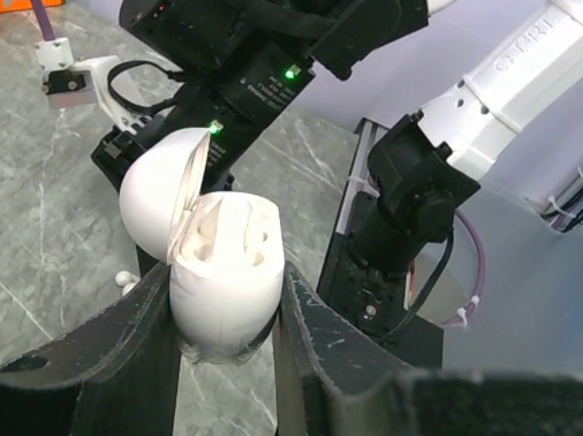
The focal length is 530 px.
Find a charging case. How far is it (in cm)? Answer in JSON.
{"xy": [217, 237], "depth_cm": 11.2}
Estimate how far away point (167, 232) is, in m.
0.106
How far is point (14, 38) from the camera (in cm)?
62.3
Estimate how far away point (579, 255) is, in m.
0.686
